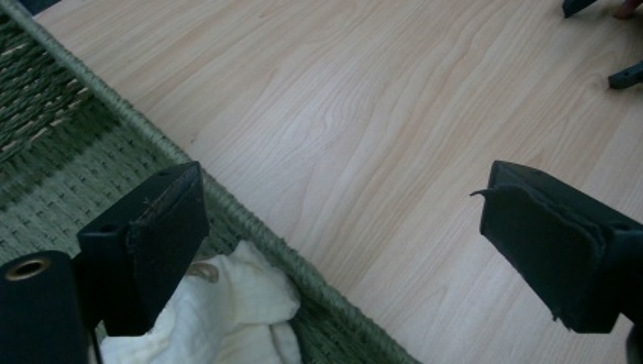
Input: Between the spot at pixel <404, 310> and the spot at pixel <363, 158>, which is nearer the lens? Reply in plain English.
Output: The spot at pixel <404, 310> is in front.
Input: At what distance from the camera does the white cloth at <228, 319> appear (centimeters)? Reply in plain English.
Output: 19.8 centimetres.
Input: What's the depth of the spot at pixel <261, 241> in this frame (centimeters)? Reply in plain English.
Output: 12.6 centimetres.
